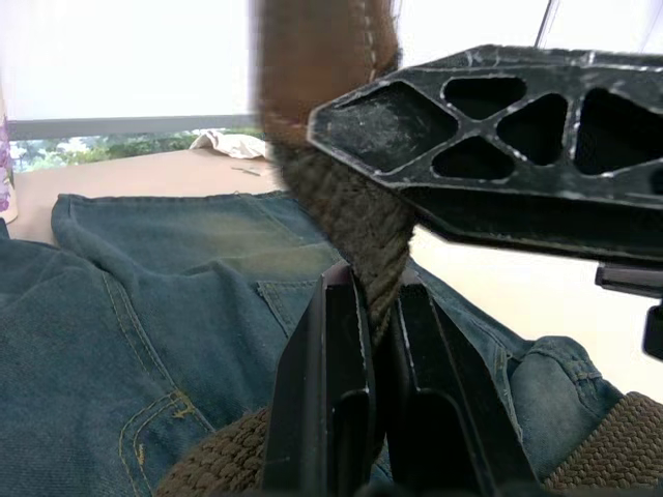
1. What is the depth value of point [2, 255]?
roughly 27.4 cm
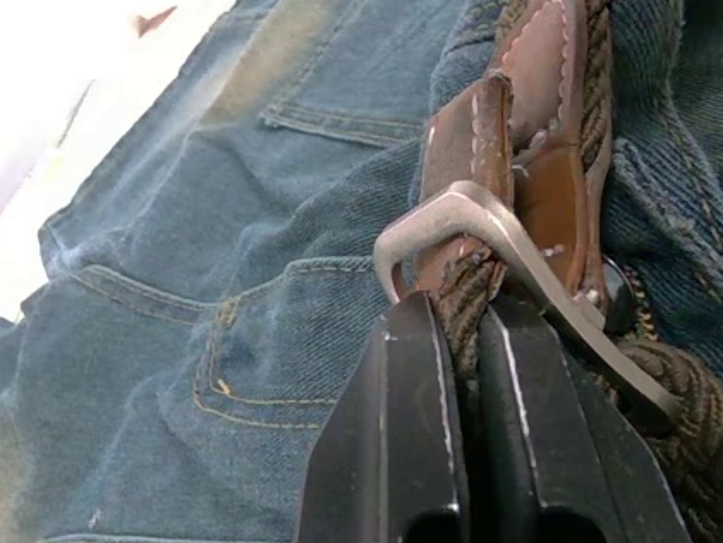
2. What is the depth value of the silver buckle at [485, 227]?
roughly 9.1 cm
